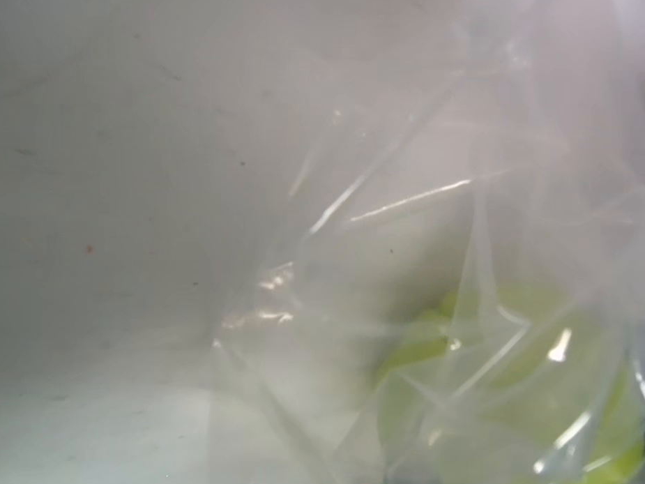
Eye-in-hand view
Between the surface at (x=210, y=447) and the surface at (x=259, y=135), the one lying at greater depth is the surface at (x=210, y=447).
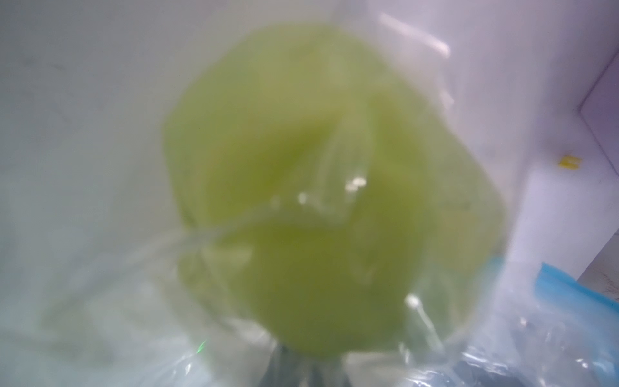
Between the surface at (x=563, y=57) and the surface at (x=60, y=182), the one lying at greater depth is the surface at (x=563, y=57).
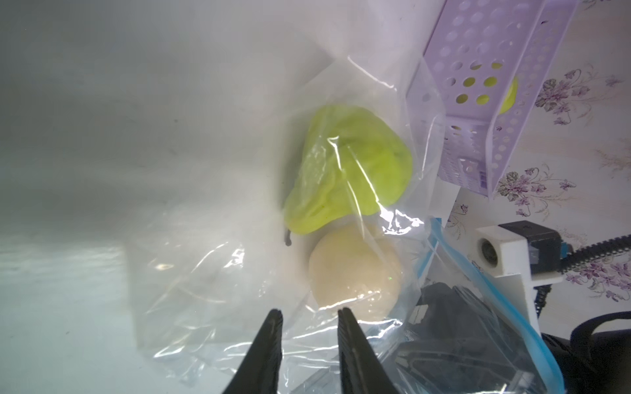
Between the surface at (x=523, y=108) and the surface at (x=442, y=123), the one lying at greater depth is the surface at (x=523, y=108).
